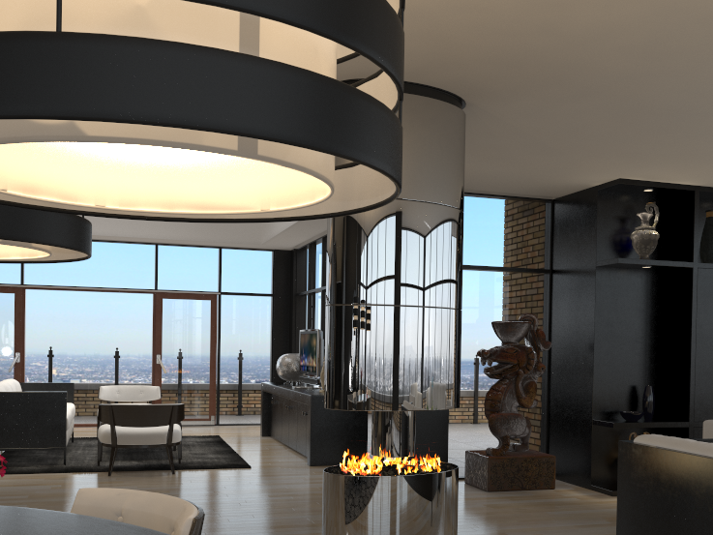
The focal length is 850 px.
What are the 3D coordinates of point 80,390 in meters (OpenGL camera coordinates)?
(-4.57, -2.05, -14.30)

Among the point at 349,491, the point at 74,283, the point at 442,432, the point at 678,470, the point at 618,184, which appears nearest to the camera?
the point at 678,470

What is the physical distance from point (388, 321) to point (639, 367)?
381 centimetres

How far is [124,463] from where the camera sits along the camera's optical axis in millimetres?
8652

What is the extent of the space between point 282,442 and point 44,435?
3040 mm

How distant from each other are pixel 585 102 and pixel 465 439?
3.90 meters

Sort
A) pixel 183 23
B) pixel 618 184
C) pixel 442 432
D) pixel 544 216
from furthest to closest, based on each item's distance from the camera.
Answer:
1. pixel 544 216
2. pixel 442 432
3. pixel 618 184
4. pixel 183 23

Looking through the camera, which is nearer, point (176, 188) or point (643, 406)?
point (176, 188)

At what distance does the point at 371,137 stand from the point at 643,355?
7409 millimetres

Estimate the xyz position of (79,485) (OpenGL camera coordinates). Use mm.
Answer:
(-2409, -1894, -7407)

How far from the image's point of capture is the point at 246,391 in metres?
13.2

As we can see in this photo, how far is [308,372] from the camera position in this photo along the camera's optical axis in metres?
10.3

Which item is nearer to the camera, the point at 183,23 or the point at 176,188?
the point at 183,23

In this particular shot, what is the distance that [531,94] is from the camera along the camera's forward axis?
506 cm

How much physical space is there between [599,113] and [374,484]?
8.83ft

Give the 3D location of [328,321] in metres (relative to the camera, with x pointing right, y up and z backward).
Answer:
(-0.16, -0.31, -4.88)

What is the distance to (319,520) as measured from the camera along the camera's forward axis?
5965 millimetres

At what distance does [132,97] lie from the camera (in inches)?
26.4

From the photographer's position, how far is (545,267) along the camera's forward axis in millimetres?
8420

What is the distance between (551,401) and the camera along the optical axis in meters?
8.19

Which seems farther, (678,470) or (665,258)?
(665,258)

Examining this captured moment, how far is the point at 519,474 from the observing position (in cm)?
734

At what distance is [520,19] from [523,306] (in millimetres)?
4695
